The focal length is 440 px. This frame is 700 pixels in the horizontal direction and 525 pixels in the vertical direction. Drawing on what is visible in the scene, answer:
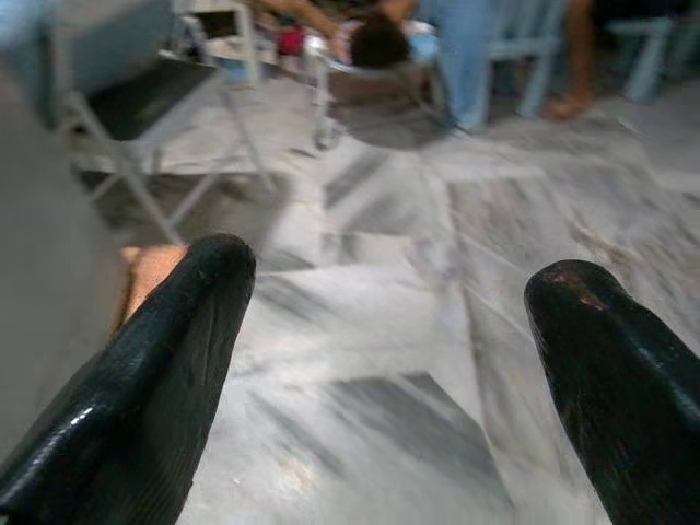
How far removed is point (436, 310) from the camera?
1.01 m

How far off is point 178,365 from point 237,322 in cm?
3.3

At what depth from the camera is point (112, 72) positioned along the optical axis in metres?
0.89

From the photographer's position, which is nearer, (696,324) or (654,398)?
(654,398)

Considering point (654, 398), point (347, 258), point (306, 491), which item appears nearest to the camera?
point (654, 398)

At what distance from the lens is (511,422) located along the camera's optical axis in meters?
0.84

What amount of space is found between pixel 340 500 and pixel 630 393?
794 millimetres

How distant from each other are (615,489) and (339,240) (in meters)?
1.11

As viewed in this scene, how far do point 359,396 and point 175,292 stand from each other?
849 millimetres

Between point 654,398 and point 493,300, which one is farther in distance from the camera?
point 493,300

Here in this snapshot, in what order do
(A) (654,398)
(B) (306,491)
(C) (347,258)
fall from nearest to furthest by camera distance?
(A) (654,398) → (B) (306,491) → (C) (347,258)

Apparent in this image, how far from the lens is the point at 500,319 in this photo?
989 mm

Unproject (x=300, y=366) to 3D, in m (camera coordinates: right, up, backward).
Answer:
(-0.108, -0.228, -0.922)

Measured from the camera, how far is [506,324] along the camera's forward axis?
3.213 ft

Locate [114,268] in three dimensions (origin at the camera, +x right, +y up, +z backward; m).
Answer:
(-0.432, -0.019, -0.796)

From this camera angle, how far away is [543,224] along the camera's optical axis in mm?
1196

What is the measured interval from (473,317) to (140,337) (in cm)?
98.8

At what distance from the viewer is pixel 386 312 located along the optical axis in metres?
1.01

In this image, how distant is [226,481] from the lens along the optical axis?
30.55 inches

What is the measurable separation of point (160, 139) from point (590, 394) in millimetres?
953

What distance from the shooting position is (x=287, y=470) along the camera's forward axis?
0.79 metres

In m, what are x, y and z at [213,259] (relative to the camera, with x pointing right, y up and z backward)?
(-0.027, 0.000, -0.085)

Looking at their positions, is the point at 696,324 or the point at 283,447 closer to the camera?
the point at 283,447
